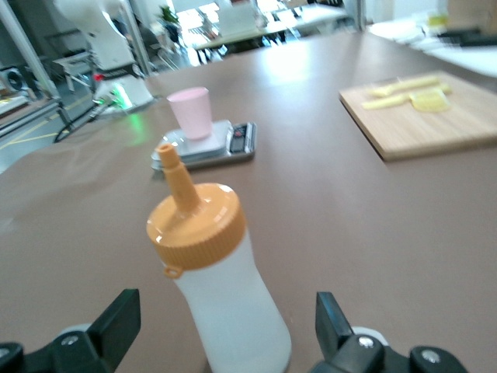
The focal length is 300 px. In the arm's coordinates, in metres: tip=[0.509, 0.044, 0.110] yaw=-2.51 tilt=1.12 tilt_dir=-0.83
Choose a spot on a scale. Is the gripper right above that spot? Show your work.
Scale: pixel (230, 144)
Where the gripper would land: (230, 297)
Error right in the picture ≈ -0.044 m
Error up in the picture ≈ 0.428 m
Picture right, in the arm's axes = (cos(yaw), sin(yaw)) = (cos(-2.51), sin(-2.51)) = (-0.807, -0.590)
Picture up, in the arm's axes = (-sin(yaw), cos(yaw)) = (0.590, -0.807)
Move = error right × picture right + error up × picture up = -0.044 × (-0.807, -0.590) + 0.428 × (0.590, -0.807) = (0.288, -0.319) m
Target = tip + move = (0.509, 0.044) + (0.288, -0.319) = (0.797, -0.275) m
Distance to move = √(0.288² + (-0.319)²) = 0.430 m
Lined up (within 0.02 m)? 0.430 ≥ 0.02, so no
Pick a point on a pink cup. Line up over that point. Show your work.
Pink cup: pixel (190, 104)
Where the gripper would land: (230, 297)
Error right in the picture ≈ -0.095 m
Error up in the picture ≈ 0.436 m
Picture right, in the arm's axes = (cos(yaw), sin(yaw)) = (cos(-2.51), sin(-2.51)) = (-0.807, -0.590)
Picture up, in the arm's axes = (-sin(yaw), cos(yaw)) = (0.590, -0.807)
Move = error right × picture right + error up × picture up = -0.095 × (-0.807, -0.590) + 0.436 × (0.590, -0.807) = (0.334, -0.296) m
Target = tip + move = (0.509, 0.044) + (0.334, -0.296) = (0.843, -0.252) m
Distance to move = √(0.334² + (-0.296)²) = 0.446 m
Lined up before the move (within 0.02 m)? 0.446 ≥ 0.02, so no
